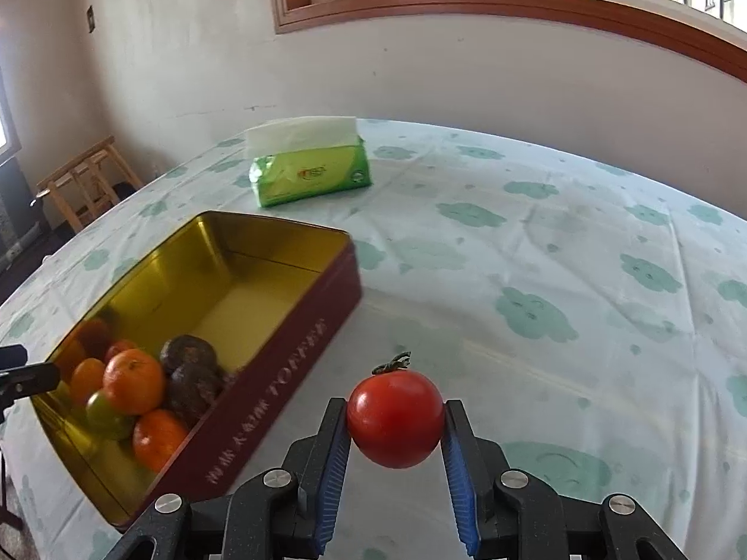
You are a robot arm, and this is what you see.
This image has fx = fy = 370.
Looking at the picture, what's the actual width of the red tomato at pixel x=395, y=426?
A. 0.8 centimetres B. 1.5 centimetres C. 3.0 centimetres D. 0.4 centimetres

C

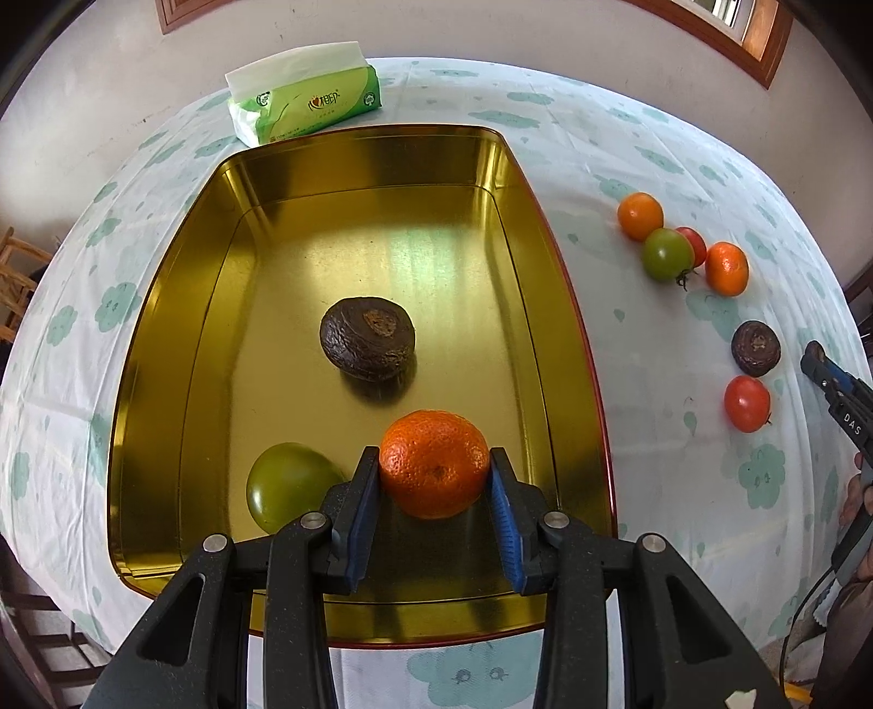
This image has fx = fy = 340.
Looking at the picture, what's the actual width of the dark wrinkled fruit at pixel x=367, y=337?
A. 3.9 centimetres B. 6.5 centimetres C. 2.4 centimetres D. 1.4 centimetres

A

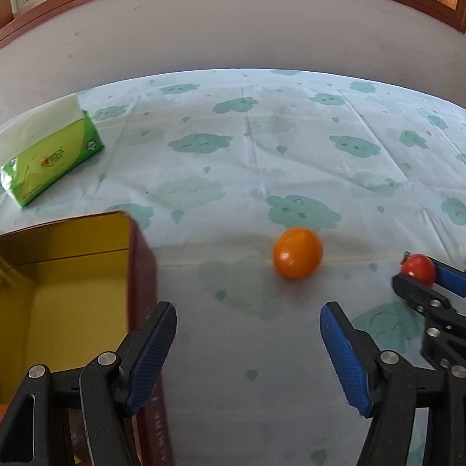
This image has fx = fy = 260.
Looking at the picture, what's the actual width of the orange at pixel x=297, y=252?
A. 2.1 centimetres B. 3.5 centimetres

B

